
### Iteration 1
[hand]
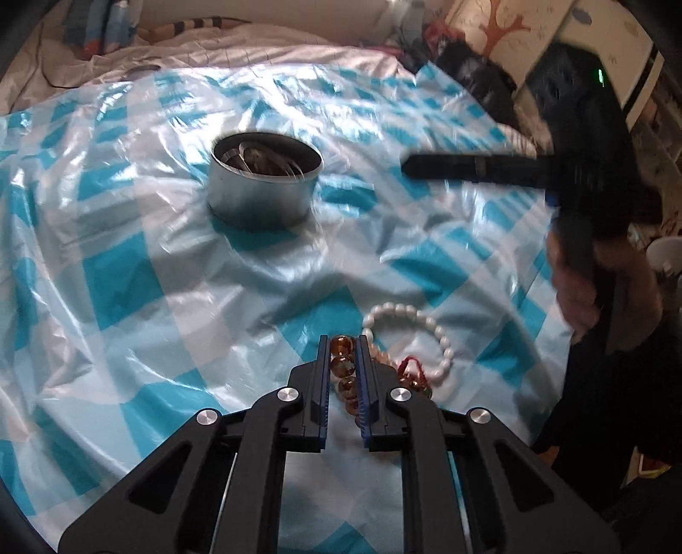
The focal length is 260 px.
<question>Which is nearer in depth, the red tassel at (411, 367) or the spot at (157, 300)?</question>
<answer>The spot at (157, 300), by the look of it.</answer>
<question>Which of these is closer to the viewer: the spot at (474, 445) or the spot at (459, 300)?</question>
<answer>The closer one is the spot at (474, 445).</answer>
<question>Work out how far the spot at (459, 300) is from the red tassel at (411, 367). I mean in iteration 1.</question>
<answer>approx 8.3 centimetres</answer>

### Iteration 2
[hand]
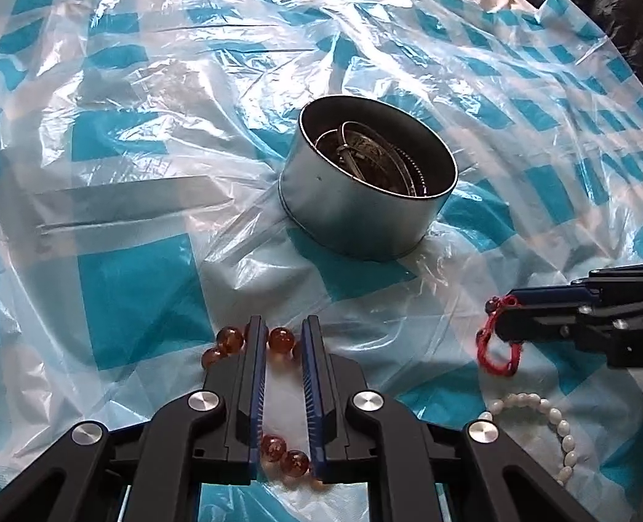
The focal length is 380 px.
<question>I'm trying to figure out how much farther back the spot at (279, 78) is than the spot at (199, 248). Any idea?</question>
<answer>About 11.4 centimetres.</answer>
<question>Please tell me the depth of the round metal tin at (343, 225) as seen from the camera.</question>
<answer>About 19.4 centimetres.</answer>
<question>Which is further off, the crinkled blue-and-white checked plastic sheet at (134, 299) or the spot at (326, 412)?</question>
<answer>It would be the crinkled blue-and-white checked plastic sheet at (134, 299).</answer>
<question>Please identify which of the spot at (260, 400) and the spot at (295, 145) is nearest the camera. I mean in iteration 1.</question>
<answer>The spot at (260, 400) is nearer.</answer>
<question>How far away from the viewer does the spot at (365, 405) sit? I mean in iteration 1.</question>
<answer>7.5 centimetres or so.</answer>

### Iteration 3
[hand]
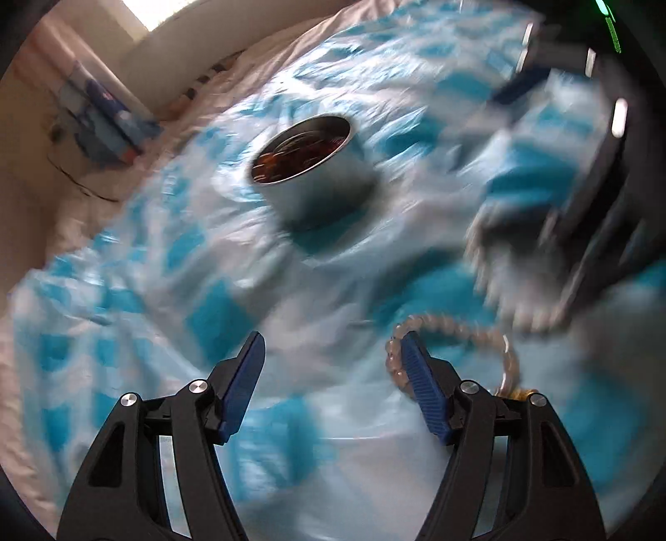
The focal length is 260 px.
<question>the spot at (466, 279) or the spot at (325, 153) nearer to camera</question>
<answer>The spot at (466, 279).</answer>
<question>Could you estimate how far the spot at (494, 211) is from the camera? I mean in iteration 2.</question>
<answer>The spot at (494, 211) sits about 25.2 centimetres away.</answer>
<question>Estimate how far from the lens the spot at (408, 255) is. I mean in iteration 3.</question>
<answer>I'd estimate 14.1 centimetres.</answer>
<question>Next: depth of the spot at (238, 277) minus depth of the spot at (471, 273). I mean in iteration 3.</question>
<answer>Around 6.5 centimetres, I think.</answer>
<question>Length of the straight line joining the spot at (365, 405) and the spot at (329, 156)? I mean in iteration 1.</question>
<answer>About 27.6 centimetres apart.</answer>
